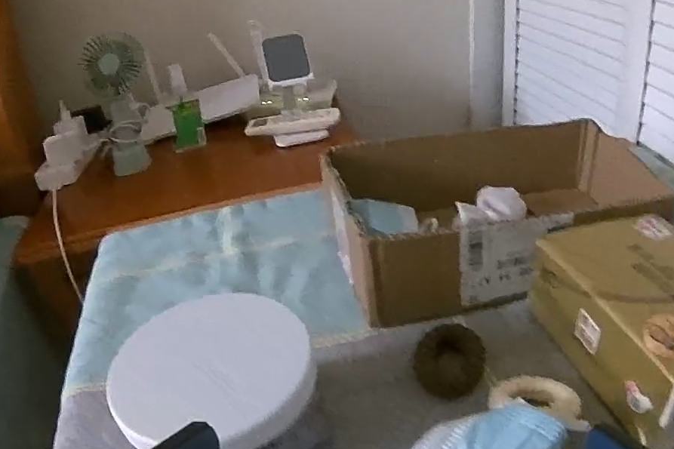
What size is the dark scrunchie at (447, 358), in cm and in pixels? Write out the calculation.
Real size ≈ 4.3 cm
Opposite edges: (424, 335), (476, 387)
Size in pixels = √((476 - 424)² + (387 - 335)²) = 74 px
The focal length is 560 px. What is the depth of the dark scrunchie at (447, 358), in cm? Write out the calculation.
Depth = focal length × real size / size in pixels = 560 × 4.3 / 74 = 32.5 cm
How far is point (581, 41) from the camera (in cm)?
73.9
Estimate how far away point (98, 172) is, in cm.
74.3
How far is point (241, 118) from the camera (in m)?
0.862
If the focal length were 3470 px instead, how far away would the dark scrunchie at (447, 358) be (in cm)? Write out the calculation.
Depth = focal length × real size / size in pixels = 3470 × 4.3 / 74 = 201.6 cm
